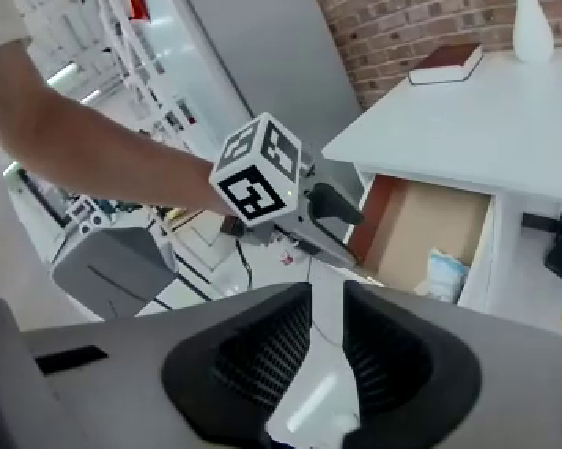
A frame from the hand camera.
**Estimate how far from the lens pixel (281,90) is. [inches]**
30.7 inches

**Find the distance between pixel (304,13) and the camera. [inches]**
27.6 inches

**i need the depth for the dark book near (446,63)
[inches]**
17.1 inches

**What's the camera's distance to pixel (384,142) (inches)?**
16.8 inches

**What distance separates pixel (219,98) from the camera (inches)?**
28.6 inches

**how far between the dark book near (446,63) and pixel (219,98)
[inches]**
28.2 inches

